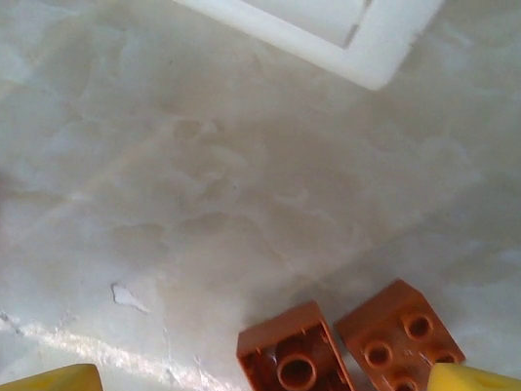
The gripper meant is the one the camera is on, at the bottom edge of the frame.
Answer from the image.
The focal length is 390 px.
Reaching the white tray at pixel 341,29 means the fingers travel 2.0 cm right, 7.8 cm up and 4.5 cm forward.
